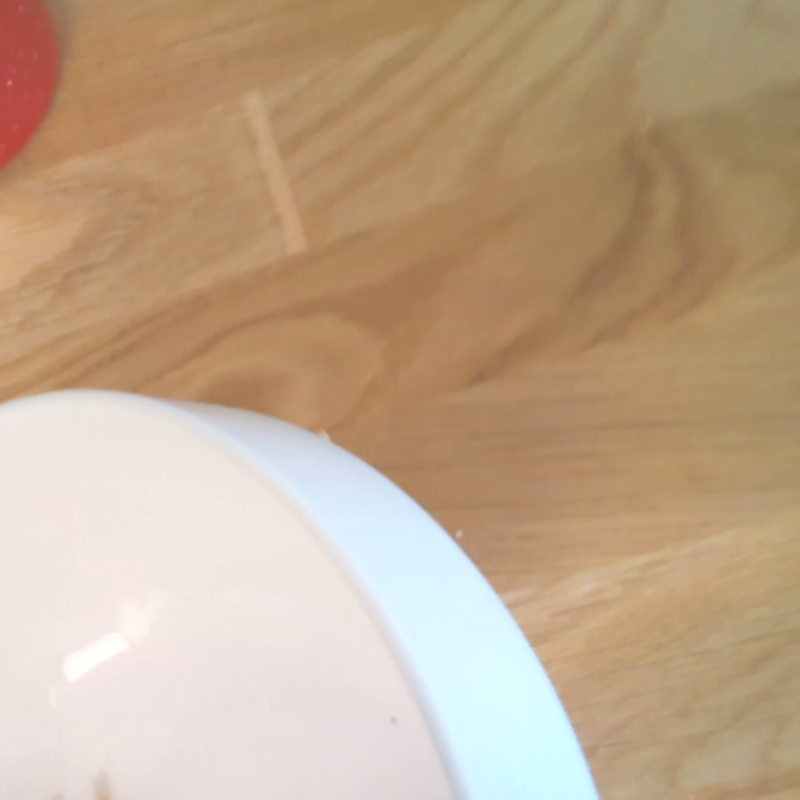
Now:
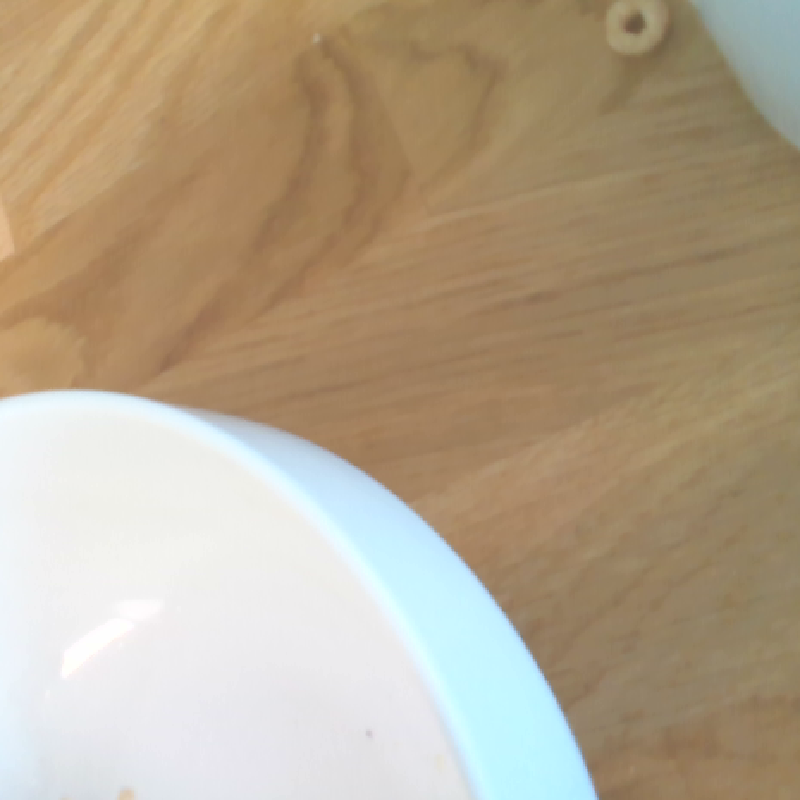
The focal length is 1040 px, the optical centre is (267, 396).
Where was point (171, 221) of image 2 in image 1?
[487, 252]
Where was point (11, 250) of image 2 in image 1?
[302, 247]
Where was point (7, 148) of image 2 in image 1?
[301, 150]
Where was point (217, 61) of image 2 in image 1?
[542, 120]
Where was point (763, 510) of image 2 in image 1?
out of view
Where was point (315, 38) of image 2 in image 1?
[644, 124]
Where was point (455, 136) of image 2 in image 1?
[777, 235]
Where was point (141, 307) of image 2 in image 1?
[452, 324]
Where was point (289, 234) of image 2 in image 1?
[613, 287]
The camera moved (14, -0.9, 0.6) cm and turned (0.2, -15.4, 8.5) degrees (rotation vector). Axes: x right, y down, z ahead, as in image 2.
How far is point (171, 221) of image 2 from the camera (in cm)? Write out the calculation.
Same point in image 1: (487, 252)
Lens distortion: small
Without the rotation = (487, 252) rotated by (-0.2, 15.4, -8.5) degrees = (776, 186)
Disparity in x = 776 - 171 = 605 px
Pixels from centre = 776 - 267 = 509 px
Depth = (focal length * move right - pixels from centre * move ahead) / disparity = (1040 * 14 - 509 * 0.6) / 605 = (14560 - 305.4) / 605 = 14254.6 / 605 = 23.6 cm
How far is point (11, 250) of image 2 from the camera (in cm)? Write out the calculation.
Same point in image 1: (302, 247)
Lens distortion: small
Without the rotation = (302, 247) rotated by (-0.2, 15.4, -8.5) degrees = (567, 219)
Disparity in x = 567 - 11 = 556 px
Pixels from centre = 567 - 267 = 300 px
Depth = (focal length * move right - pixels from centre * move ahead) / disparity = (1040 * 14 - 300 * 0.6) / 556 = (14560 - 180) / 556 = 14380 / 556 = 25.9 cm
